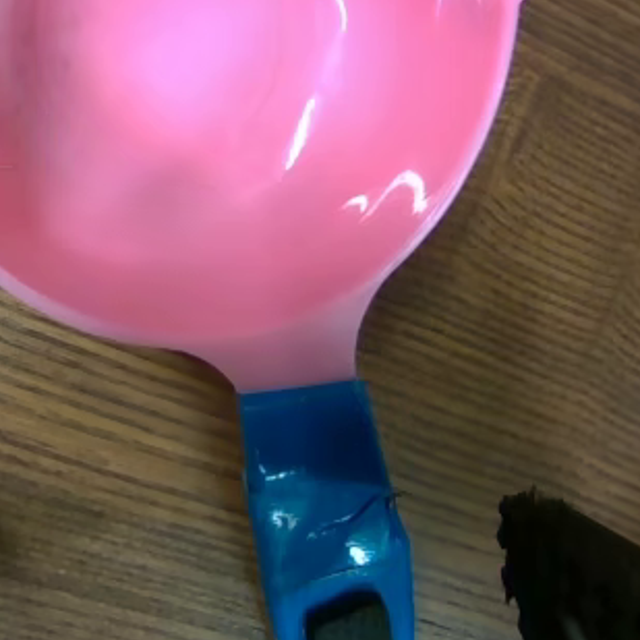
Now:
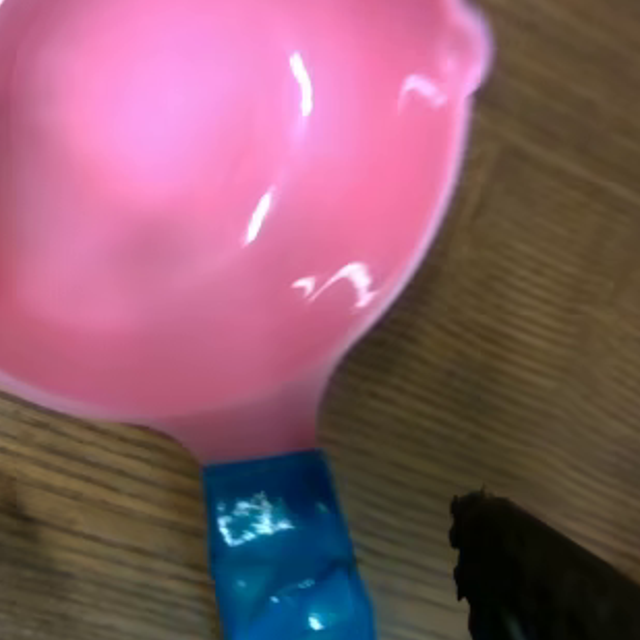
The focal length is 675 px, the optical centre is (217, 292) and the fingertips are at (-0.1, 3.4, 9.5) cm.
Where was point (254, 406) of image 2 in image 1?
[293, 333]
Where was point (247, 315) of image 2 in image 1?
[286, 241]
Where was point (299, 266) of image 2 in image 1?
[336, 195]
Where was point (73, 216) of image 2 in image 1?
[103, 146]
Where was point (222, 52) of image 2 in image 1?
out of view
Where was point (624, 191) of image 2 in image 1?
out of view
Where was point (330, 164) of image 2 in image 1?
[368, 88]
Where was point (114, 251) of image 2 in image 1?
[142, 190]
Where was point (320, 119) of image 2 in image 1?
[357, 40]
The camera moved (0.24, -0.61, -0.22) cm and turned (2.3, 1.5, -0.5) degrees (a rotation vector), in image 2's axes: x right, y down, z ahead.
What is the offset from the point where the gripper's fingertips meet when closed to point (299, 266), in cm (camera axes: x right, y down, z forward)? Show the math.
Match in image 1: (336, 195)
Lens distortion: small
Without the rotation = (336, 195) rotated by (-2.3, -1.5, 0.5) degrees = (318, 224)
Parallax in y = 224 - 266 = -42 px
Pixels from centre = 224 - 292 = -68 px
Depth = (focal length * move down - pixels from centre * move ahead) / parallax = (675 * (-0.61) - (-68) * (-0.22)) / (-42) = (-411.75 - 14.96) / (-42) = -426.71 / (-42) = 10.2 cm
Right of the camera = (x - centre x) * depth / focal length = (299 - 217) * 10.2 / 675 = 1.2 cm
Down from the camera = (y - centre y) * depth / focal length = (266 - 292) * 10.2 / 675 = -0.4 cm
Offset = (right, down, depth) - fingertips = (1.2, -0.4, 10.2) - (-0.1, 3.4, 9.5) = (1.3, -3.8, 0.7) cm
Between the fingers? no
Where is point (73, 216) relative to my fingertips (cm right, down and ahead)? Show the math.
Match in image 1: (103, 146)
Lens distortion: small
Without the rotation = (103, 146) rotated by (-2.3, -1.5, 0.5) degrees = (87, 172)
Parallax in y = 172 - 216 = -44 px
Pixels from centre = 172 - 292 = -120 px
Depth = (focal length * move down - pixels from centre * move ahead) / parallax = (675 * (-0.61) - (-120) * (-0.22)) / (-44) = (-411.75 - 26.4) / (-44) = -438.15 / (-44) = 10.0 cm
Right of the camera = (x - centre x) * depth / focal length = (73 - 217) * 10.0 / 675 = -2.1 cm
Down from the camera = (y - centre y) * depth / focal length = (216 - 292) * 10.0 / 675 = -1.1 cm
Offset = (right, down, depth) - fingertips = (-2.1, -1.1, 10.0) - (-0.1, 3.4, 9.5) = (-2.0, -4.5, 0.5) cm
Between the fingers? no
